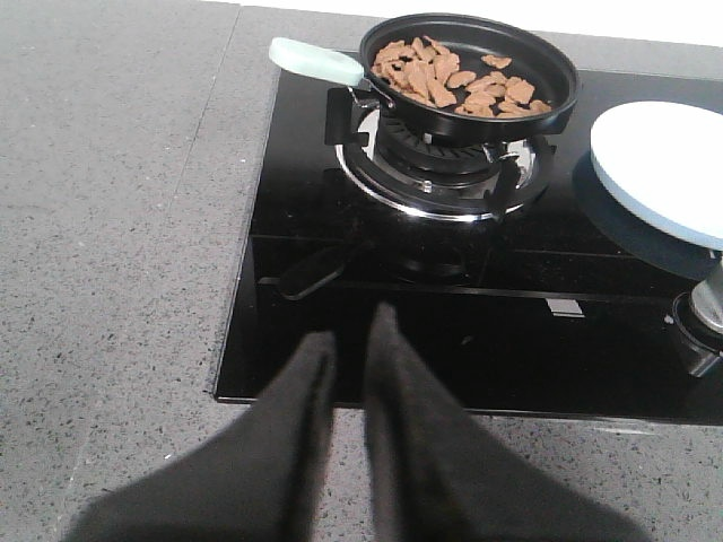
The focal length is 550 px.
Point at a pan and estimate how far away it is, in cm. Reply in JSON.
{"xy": [540, 62], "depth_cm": 44.6}
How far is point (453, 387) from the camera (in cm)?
32.0
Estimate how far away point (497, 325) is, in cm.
35.2
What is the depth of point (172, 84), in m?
0.523
